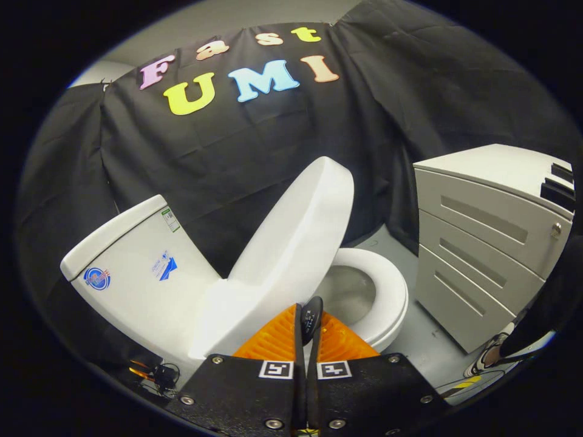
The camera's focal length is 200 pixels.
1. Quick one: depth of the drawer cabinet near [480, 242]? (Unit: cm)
20.8 cm
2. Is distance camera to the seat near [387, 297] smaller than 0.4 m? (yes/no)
yes
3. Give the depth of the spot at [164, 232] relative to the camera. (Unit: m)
0.367 m
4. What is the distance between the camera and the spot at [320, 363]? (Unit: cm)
6.3 cm
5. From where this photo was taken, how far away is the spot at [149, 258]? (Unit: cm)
29.9 cm
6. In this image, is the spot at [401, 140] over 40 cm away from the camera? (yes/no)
yes
